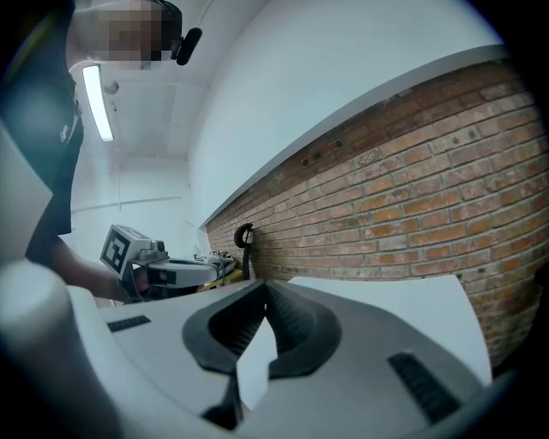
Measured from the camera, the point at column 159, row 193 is 1.98m away.
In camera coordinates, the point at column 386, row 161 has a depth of 0.37m.
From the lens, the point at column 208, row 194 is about 1.47m away.
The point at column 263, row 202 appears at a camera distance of 0.93m.
